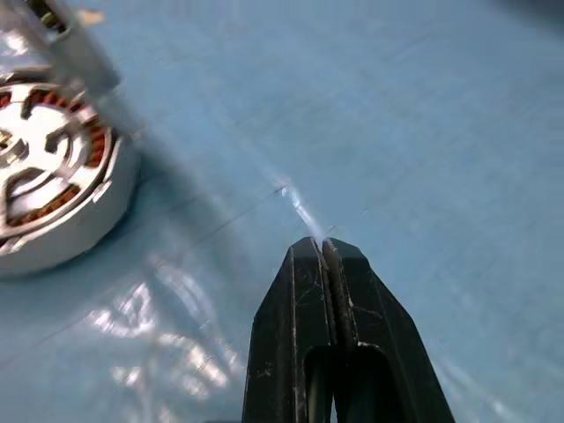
1. What depth would a depth sensor at the camera report for the spot at (507,200), in centimetres? Return JSON.
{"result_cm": 17.8}
2. Is it the spot at (445,226) or the spot at (173,374) that's closer to the camera? Return JSON.
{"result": "spot at (173,374)"}
3. How far do you reckon the spot at (423,217) is from the spot at (173,374), in centimetres? Return JSON.
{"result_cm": 13.3}
4. How far does the camera sit from the spot at (136,193), in centimetres? Return JSON.
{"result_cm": 17.2}
5. What's the depth to the spot at (150,402), in centimetres? Return JSON.
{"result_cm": 12.8}
6. distance the spot at (136,193) and the spot at (150,402)
Measure in centimetres. Return JSON.
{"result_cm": 9.4}
